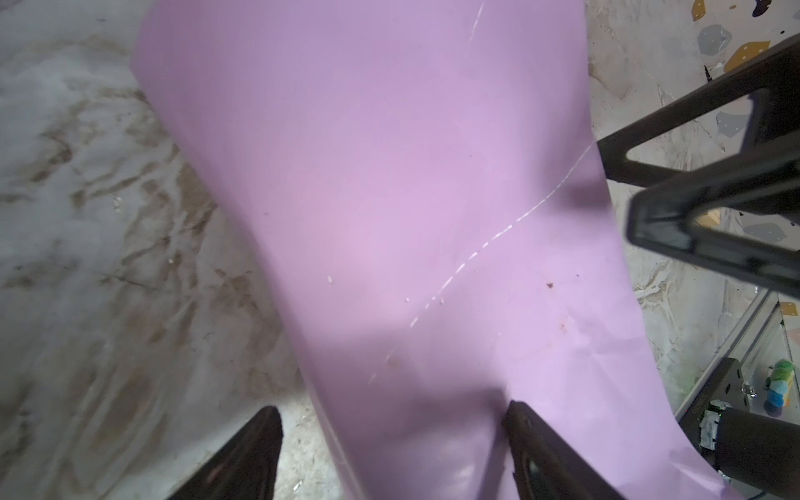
From the gripper's perspective, how far above or below its aim is the pink paper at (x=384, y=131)? 84 mm up relative to the gripper axis.
If we only count the gripper's forward direction, how far is the pink paper from the fingertips? 18 mm ahead.
